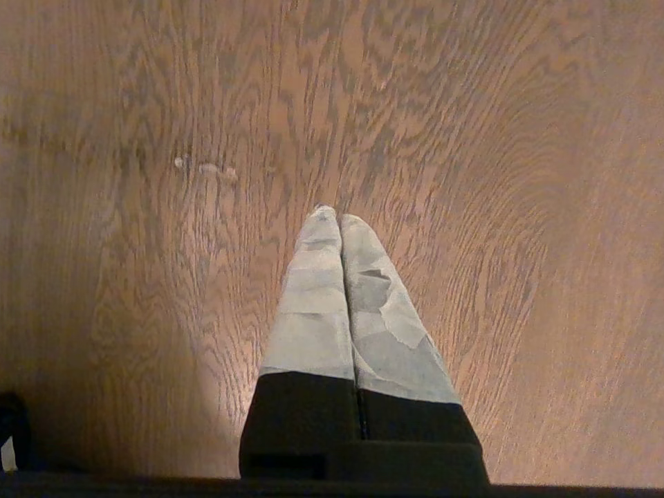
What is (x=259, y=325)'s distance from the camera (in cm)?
55.2

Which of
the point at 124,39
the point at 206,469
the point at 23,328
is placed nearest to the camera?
the point at 124,39

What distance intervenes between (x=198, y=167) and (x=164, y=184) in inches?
1.75

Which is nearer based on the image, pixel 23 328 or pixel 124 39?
pixel 124 39

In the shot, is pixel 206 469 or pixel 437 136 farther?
pixel 206 469

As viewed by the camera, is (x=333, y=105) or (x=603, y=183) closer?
(x=333, y=105)

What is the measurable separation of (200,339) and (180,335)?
1.00 inches

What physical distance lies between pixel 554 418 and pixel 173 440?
0.51 m

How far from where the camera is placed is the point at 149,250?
20.46 inches

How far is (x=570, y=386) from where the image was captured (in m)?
0.62

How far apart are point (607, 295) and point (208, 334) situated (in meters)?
0.51

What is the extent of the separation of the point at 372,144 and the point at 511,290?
0.26 meters

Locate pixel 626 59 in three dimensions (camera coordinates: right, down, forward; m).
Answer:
(0.335, -0.217, 0.535)

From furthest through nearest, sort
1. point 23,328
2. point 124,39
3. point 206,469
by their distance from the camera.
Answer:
point 206,469, point 23,328, point 124,39

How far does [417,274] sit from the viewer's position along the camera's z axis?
561mm

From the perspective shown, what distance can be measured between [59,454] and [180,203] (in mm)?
378

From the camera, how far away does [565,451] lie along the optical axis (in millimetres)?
638

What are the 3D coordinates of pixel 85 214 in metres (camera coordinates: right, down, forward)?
(-0.291, -0.040, 0.504)

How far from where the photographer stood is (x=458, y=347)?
0.59 m

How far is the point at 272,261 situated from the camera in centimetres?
53.8

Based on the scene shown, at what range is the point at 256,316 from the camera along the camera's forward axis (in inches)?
21.63

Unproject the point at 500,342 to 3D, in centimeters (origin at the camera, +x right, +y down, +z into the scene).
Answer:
(21.6, 12.0, 59.3)

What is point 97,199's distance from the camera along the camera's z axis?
502 mm
